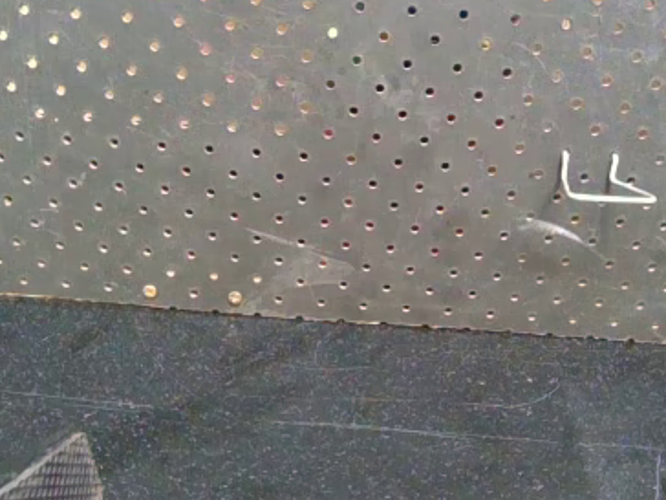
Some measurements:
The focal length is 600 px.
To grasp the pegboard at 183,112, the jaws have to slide left.
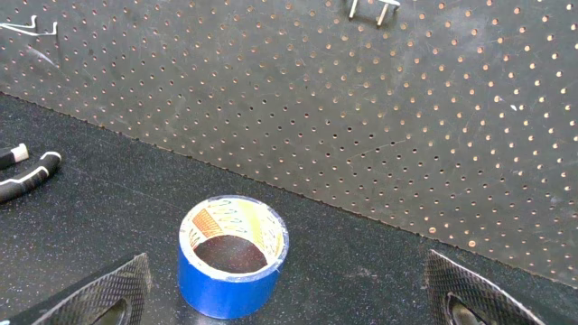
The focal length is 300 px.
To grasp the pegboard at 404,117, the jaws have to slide right.
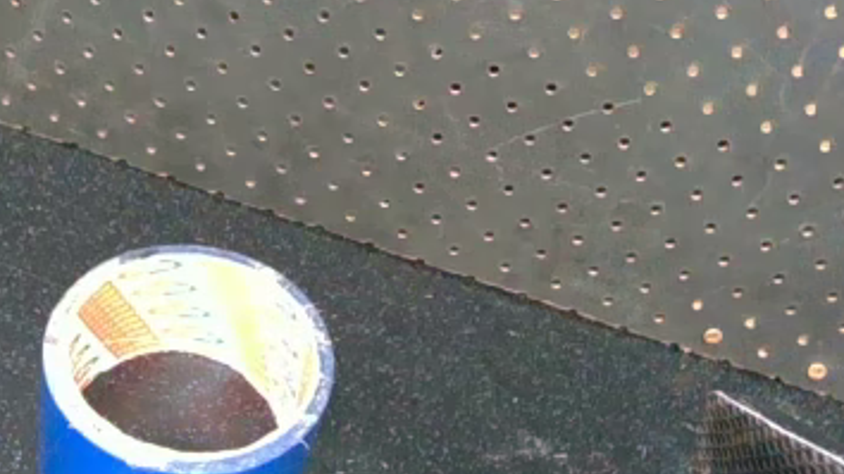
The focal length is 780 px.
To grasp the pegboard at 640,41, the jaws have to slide right.
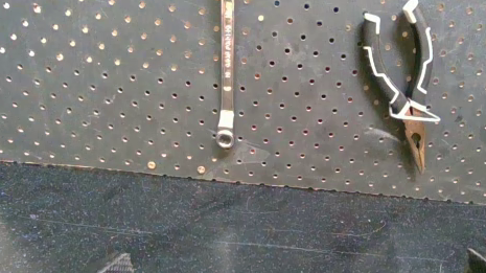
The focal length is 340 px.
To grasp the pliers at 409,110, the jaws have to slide right.
